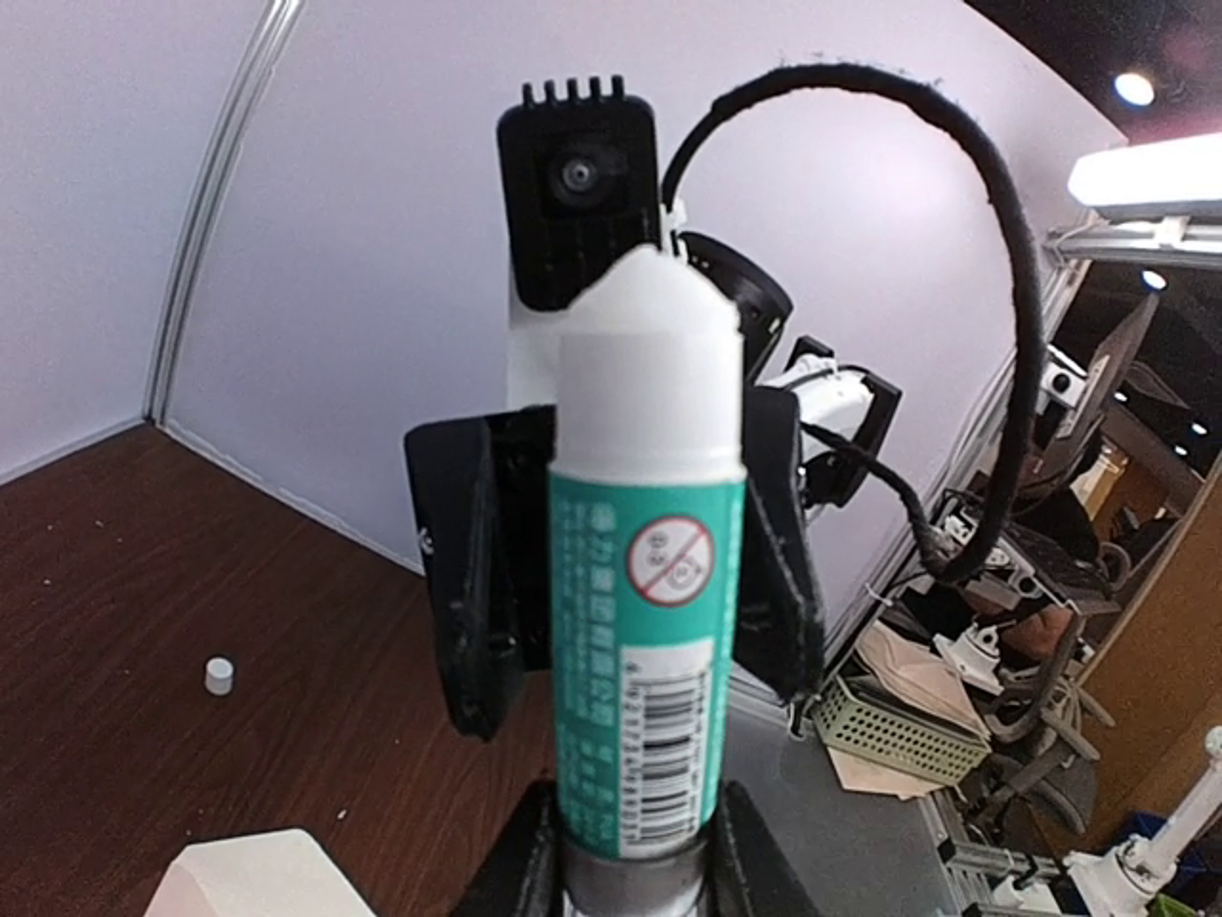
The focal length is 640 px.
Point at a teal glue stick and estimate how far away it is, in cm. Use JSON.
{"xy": [646, 469], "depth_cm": 6.7}
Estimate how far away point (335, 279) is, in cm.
70.7
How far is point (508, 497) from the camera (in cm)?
15.8
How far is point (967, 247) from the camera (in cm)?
65.1
